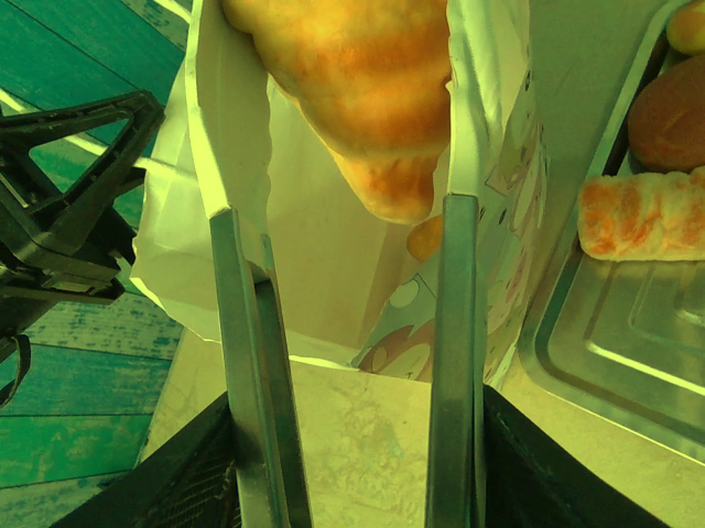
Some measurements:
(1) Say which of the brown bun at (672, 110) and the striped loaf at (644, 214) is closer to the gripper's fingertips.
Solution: striped loaf
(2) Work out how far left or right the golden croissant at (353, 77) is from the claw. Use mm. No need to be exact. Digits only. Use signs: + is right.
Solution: -2
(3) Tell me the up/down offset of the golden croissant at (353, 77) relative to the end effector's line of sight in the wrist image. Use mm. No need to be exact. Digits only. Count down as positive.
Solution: -63
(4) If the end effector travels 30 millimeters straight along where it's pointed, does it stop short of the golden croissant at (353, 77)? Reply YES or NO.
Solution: YES
